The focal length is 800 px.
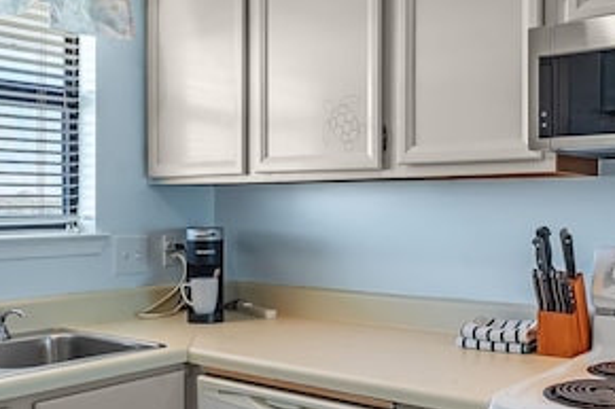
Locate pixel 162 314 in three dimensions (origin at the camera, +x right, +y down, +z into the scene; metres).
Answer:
(-0.50, 0.38, 2.87)

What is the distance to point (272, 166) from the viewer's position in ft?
7.93

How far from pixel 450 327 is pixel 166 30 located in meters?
1.39

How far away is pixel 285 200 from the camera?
9.21 ft

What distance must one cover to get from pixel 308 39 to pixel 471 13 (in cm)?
55

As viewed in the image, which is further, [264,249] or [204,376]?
[264,249]

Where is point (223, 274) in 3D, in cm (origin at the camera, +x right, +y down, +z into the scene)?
(-28, 24, 278)

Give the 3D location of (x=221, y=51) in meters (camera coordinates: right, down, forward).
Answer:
(-0.27, -0.49, 2.57)

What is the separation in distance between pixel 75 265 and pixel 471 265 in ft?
4.20

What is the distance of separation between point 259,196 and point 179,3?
73cm

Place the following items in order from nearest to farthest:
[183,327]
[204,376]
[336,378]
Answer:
[336,378] < [204,376] < [183,327]

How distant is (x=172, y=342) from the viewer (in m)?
2.33

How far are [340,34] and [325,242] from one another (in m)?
0.76

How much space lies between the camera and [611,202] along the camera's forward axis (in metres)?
2.03

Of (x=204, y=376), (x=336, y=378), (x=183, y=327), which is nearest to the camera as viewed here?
(x=336, y=378)

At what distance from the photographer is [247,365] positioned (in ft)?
6.73

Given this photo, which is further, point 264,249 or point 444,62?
point 264,249

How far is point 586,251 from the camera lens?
2.07 m

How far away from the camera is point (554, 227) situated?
2.14m

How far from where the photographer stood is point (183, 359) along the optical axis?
7.27 feet

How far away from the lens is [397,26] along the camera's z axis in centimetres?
209

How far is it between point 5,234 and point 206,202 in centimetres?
76
